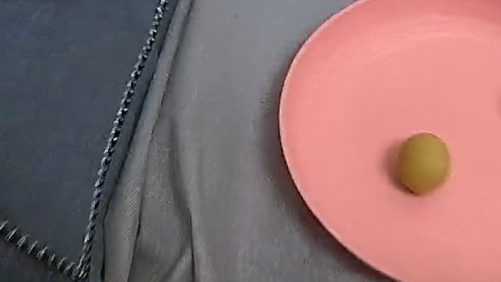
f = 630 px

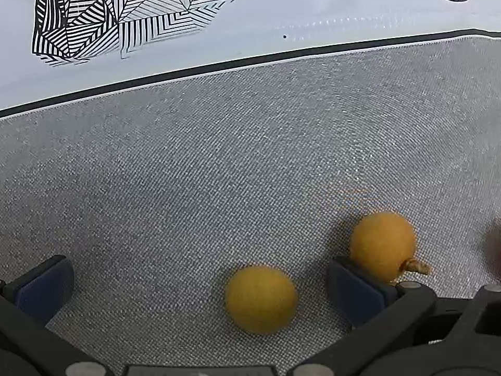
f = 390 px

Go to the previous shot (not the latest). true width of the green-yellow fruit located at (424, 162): 2.9 centimetres.
